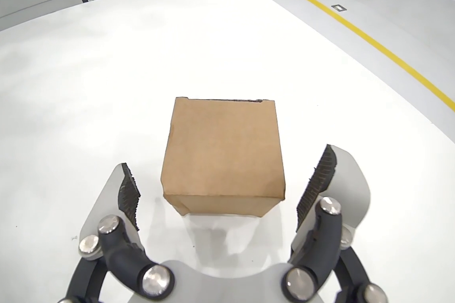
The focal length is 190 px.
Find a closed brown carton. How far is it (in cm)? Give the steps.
Location: (224, 148)
Edges: (164, 156), (282, 158)
Size in pixels = sqrt((282 - 164)**2 + (158 - 156)**2) = 118 px
True size ~ 8.0 cm
Depth = focal length * true size / size in pixels = 190 * 8.0 / 118 = 12.9 cm
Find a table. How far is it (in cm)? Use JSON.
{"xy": [65, 89], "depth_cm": 27.4}
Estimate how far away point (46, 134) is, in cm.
23.5
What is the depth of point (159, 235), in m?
0.182
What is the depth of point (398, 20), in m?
1.734
